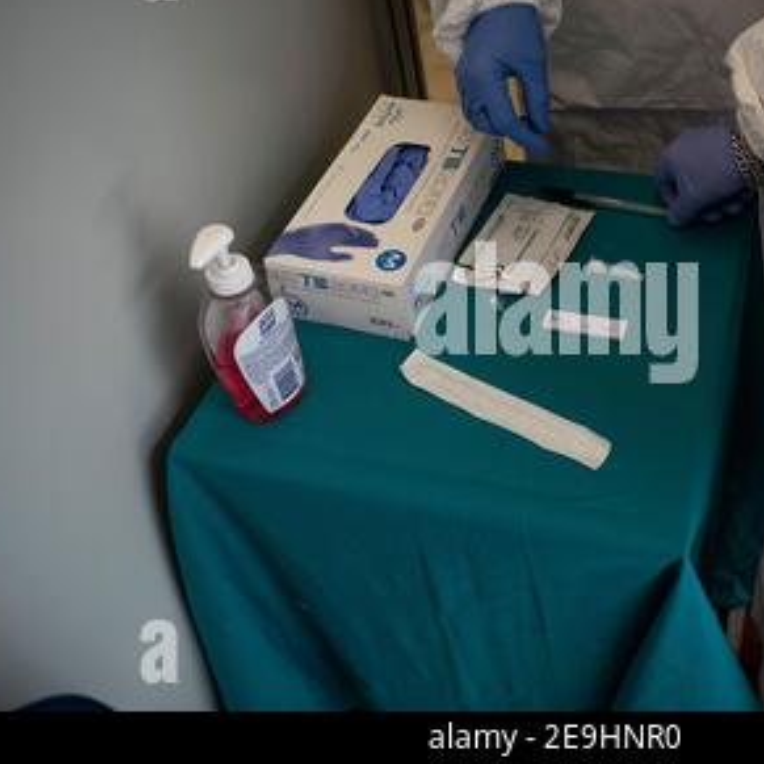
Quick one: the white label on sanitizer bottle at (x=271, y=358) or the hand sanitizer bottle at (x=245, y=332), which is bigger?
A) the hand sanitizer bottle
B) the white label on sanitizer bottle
A
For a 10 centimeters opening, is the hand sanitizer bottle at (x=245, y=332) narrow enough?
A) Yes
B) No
A
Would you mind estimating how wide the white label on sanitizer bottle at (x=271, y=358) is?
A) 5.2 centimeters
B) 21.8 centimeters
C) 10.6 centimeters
A
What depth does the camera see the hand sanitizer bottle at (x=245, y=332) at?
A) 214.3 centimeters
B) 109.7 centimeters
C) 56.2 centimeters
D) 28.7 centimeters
B
